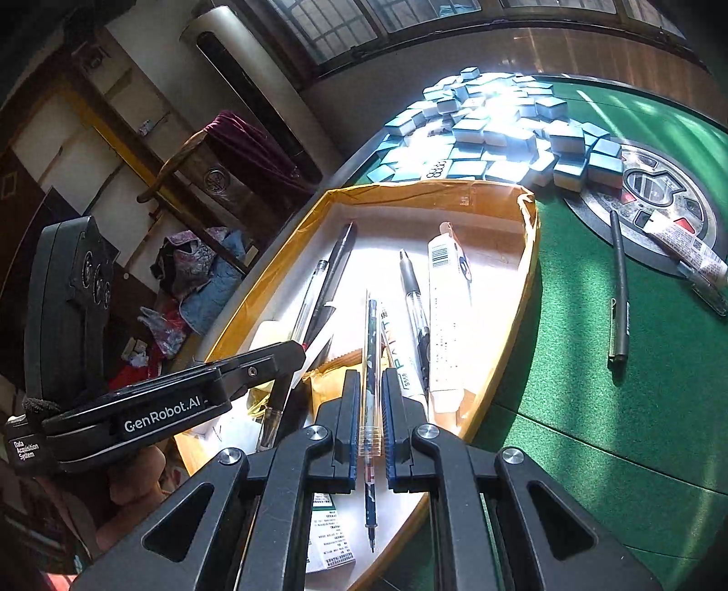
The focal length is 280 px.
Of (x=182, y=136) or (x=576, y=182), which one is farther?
(x=182, y=136)

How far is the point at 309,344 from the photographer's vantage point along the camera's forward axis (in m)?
0.222

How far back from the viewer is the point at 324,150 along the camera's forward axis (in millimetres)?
1648

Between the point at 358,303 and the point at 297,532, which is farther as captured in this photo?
the point at 358,303

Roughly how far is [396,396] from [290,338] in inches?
5.97

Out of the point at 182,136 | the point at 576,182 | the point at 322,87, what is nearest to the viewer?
the point at 576,182

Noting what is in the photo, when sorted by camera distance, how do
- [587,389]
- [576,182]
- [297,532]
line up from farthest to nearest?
[576,182], [587,389], [297,532]

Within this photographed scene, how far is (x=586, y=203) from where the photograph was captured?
189 mm

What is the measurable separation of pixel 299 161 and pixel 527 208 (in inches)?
66.08

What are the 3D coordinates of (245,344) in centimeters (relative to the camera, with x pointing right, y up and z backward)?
(-12.3, -3.8, -26.7)

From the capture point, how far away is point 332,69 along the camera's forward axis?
124.9 cm

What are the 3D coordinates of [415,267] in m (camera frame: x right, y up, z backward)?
(0.042, 0.034, -0.233)

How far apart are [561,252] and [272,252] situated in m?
0.355

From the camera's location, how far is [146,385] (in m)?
0.074

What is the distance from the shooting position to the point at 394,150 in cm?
35.9

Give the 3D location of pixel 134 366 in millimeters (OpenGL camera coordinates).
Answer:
(-1493, -381, -1323)

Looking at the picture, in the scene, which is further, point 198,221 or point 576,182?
point 198,221

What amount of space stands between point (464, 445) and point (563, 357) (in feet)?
0.409

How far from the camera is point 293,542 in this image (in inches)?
1.61

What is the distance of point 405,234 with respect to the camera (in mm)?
260

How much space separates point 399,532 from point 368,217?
277 mm

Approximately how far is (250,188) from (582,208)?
3.472ft

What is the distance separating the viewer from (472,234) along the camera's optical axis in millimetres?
222
